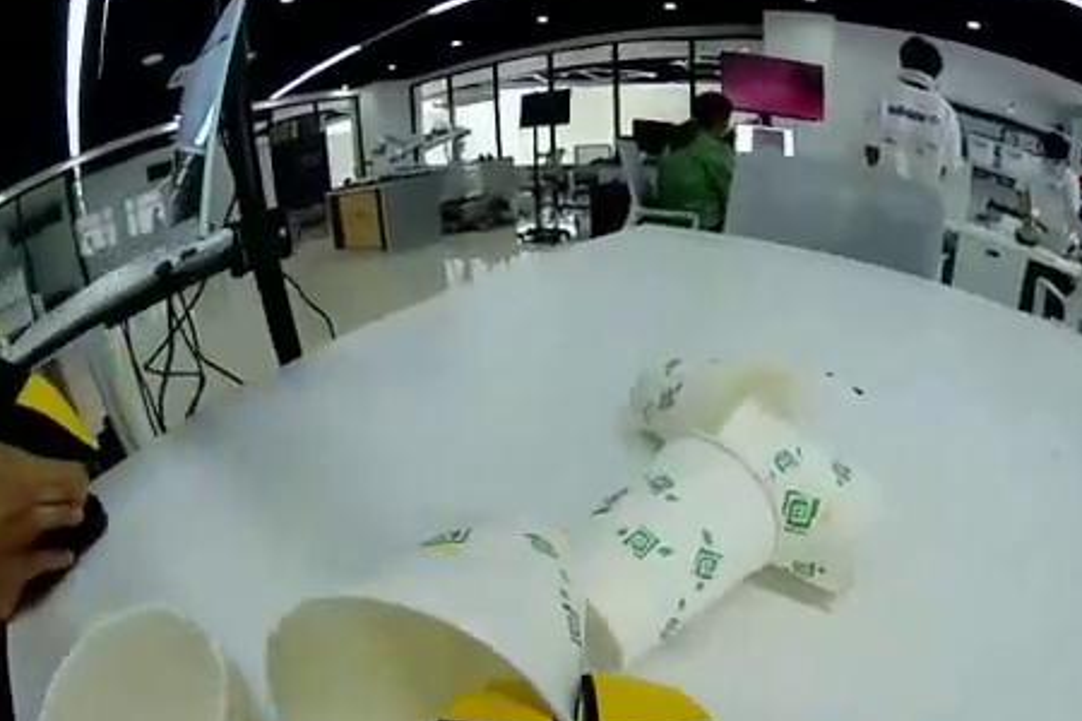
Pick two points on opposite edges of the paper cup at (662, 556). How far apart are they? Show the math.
Real size ≈ 5.7 cm
Edges: (614, 493), (701, 608)
Apparent size = √((701 - 614)² + (608 - 493)²) = 144 px
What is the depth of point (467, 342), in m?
0.49
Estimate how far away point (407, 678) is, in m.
0.09
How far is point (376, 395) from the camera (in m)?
0.41
